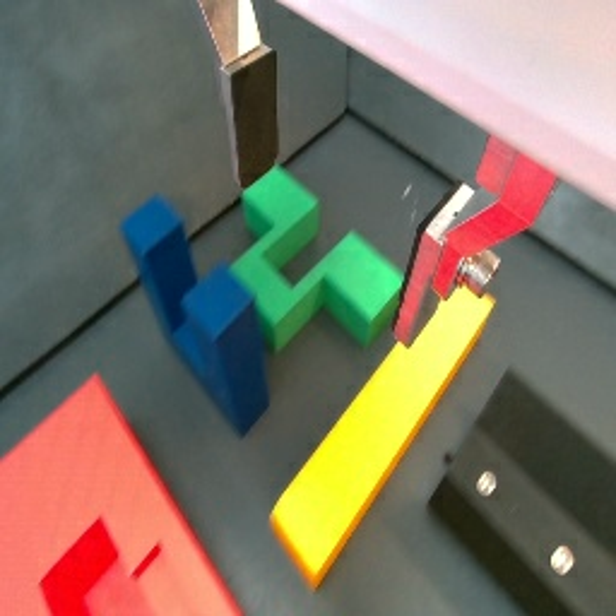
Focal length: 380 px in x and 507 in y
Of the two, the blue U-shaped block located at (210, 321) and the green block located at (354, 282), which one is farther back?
the green block
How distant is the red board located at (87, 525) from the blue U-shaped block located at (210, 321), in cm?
10.5 cm
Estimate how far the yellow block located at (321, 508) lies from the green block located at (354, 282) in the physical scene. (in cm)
13.9 cm
